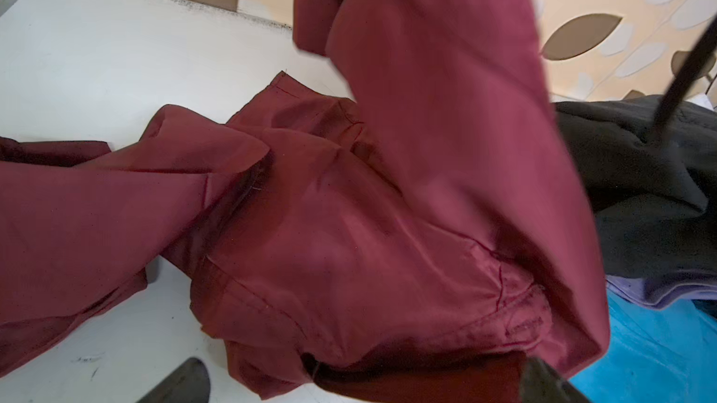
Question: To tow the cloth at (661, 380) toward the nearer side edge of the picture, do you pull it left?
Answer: no

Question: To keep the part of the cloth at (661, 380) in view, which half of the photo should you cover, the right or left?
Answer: left

